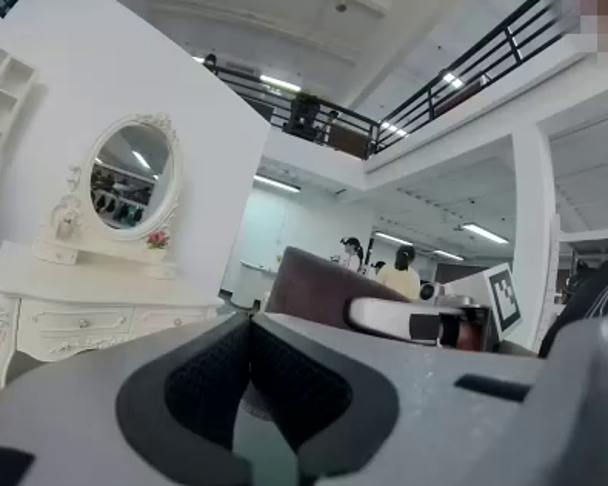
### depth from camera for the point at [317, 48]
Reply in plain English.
The depth at the point at [317, 48] is 4.4m.

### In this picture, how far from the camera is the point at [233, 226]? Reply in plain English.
The point at [233, 226] lies at roughly 1.6m from the camera.

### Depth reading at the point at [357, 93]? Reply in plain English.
From where the picture was taken, the point at [357, 93] is about 4.9m away.

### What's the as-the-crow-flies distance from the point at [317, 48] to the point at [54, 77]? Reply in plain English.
The direct distance between the point at [317, 48] and the point at [54, 77] works out to 5.4m.

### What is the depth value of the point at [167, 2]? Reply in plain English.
From the viewpoint of this photo, the point at [167, 2] is 3.0m away.

